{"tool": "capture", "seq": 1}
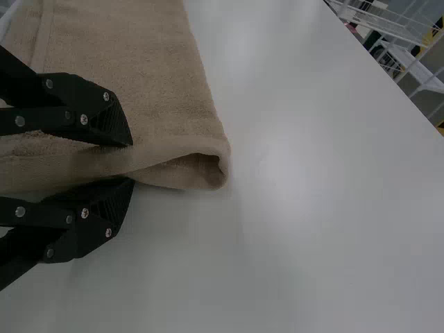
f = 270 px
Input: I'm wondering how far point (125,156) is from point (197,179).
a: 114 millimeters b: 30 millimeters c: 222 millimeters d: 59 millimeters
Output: d
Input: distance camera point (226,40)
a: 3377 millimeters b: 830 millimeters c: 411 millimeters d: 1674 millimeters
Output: c
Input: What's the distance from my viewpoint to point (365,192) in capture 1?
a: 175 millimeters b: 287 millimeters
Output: b
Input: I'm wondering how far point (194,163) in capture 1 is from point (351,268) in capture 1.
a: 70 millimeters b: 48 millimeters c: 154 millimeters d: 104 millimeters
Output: c
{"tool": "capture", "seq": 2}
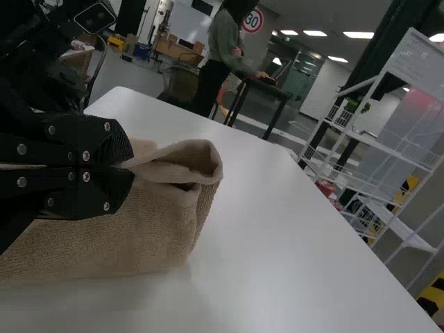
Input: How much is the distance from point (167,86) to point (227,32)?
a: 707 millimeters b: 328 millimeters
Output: a
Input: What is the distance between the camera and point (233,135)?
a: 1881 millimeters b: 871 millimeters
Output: b
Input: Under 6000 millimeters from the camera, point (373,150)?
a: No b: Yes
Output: b
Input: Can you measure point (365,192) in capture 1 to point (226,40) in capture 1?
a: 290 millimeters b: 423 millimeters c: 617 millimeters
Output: a
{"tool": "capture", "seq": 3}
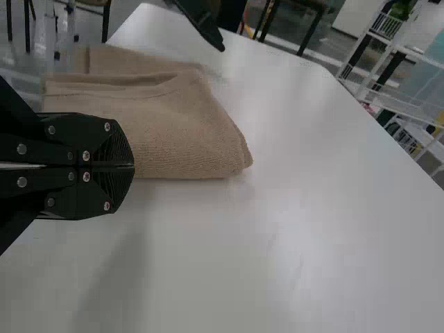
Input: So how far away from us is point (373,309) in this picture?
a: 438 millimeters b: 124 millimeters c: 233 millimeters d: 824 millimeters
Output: c
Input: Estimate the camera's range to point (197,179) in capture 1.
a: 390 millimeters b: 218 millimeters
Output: b
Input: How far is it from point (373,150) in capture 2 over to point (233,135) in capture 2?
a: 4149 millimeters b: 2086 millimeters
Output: b
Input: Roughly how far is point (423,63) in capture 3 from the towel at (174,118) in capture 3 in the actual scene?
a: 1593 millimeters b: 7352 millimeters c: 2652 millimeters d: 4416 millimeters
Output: c
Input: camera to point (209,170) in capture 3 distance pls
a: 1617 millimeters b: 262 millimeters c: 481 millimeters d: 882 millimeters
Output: b
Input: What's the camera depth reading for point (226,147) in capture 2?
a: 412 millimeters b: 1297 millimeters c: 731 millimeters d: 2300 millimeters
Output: c
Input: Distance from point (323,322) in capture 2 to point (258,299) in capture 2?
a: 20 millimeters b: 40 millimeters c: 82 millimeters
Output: c
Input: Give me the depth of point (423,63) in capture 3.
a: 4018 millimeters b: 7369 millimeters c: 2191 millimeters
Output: c
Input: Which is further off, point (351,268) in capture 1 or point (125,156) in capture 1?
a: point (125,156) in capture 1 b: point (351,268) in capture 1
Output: b
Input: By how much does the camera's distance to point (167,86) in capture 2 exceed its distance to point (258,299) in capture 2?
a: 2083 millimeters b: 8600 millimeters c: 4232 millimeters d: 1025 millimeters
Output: a
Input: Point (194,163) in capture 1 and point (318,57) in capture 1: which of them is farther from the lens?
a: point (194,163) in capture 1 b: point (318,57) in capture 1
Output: b
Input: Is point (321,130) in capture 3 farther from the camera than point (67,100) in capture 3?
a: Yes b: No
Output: a
